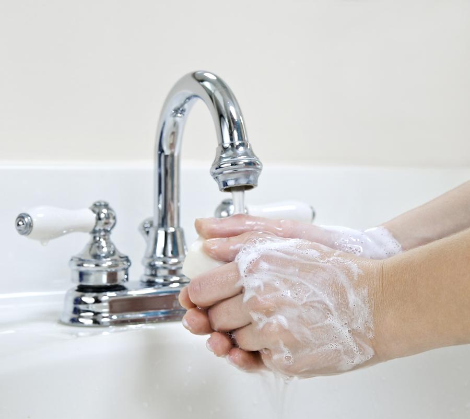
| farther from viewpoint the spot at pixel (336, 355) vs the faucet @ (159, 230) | faucet @ (159, 230) |
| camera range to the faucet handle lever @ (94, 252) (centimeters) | 69.0 |
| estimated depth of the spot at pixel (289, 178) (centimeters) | 86.3 |
